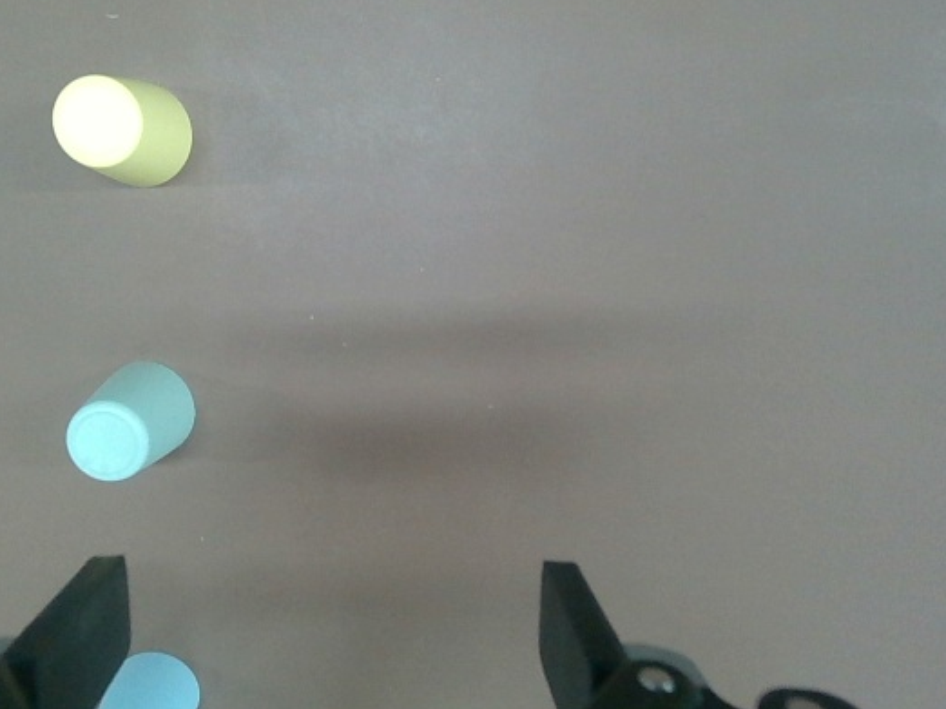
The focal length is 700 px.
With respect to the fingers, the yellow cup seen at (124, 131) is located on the left.
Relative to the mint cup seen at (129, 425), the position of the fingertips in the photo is lower.
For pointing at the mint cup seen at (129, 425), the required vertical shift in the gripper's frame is down.
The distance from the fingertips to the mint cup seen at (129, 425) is 34.0 centimetres.
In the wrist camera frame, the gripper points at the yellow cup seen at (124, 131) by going up.
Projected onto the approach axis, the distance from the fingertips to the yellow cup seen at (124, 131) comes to 29.3 centimetres.
